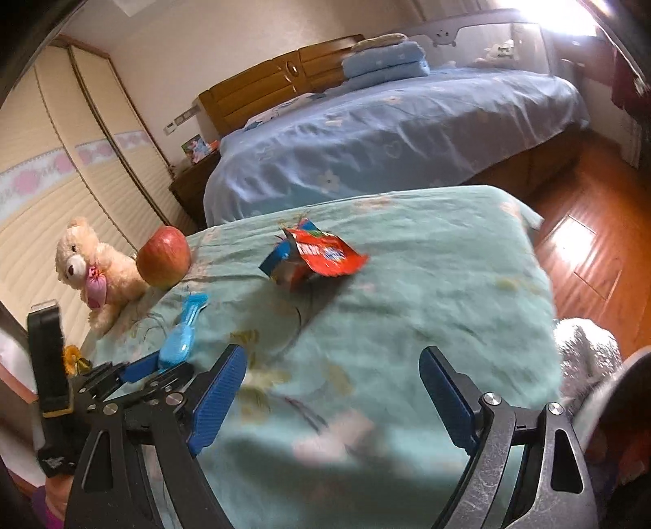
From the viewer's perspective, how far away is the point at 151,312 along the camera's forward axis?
296 mm

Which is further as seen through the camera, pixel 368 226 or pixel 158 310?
pixel 158 310

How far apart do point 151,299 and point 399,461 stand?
0.398 meters

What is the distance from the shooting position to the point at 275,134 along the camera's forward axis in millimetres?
458

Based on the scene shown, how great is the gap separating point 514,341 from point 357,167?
402 mm

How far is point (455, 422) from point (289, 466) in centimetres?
9.3

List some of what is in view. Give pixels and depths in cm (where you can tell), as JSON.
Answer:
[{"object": "pale green floral bedcover", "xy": [426, 285], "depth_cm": 16.1}, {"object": "blue quilt", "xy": [387, 133], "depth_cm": 41.8}, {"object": "wood floor", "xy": [590, 252]}, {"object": "crumpled red snack wrapper", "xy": [315, 259], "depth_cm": 17.7}, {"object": "teddy bear", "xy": [96, 268]}, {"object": "wooden headboard", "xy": [276, 84], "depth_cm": 174.1}]

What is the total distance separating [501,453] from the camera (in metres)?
0.044

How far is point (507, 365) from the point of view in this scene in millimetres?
104

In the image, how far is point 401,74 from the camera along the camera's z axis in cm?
107.6

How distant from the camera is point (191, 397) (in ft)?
0.233

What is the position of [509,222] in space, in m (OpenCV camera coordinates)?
(0.150, -0.047, 0.166)

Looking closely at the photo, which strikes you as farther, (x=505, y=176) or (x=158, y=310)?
(x=505, y=176)

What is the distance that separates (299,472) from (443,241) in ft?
0.609

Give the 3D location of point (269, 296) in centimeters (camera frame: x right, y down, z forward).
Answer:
(-5.3, 1.5, 21.7)

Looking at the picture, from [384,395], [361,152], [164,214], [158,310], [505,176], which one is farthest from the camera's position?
[164,214]

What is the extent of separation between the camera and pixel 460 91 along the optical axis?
0.439 meters

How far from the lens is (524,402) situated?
0.086 meters
